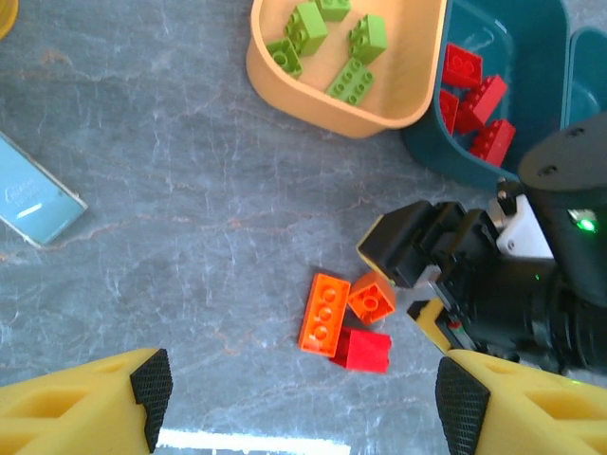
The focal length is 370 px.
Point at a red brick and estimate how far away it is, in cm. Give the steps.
Location: (368, 350)
Opposite edges: (337, 346), (388, 356)
Size in pixels = √((388 - 337)² + (356 - 346)²) = 52 px
Actual size ≈ 4.3 cm
Distance from the camera = focal length × actual size / size in pixels = 370 × 4.3 / 52 = 30.6 cm
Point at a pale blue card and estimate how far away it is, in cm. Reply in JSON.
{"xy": [38, 204], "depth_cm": 21.9}
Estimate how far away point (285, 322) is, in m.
0.314
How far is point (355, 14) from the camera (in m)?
0.376
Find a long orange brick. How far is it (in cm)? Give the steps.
Location: (324, 313)
Opposite edges: (315, 353), (333, 277)
Size in pixels = √((333 - 315)² + (353 - 277)²) = 78 px
Actual size ≈ 6.5 cm
Distance from the camera = focal length × actual size / size in pixels = 370 × 6.5 / 78 = 30.8 cm
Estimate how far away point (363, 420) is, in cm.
32.9
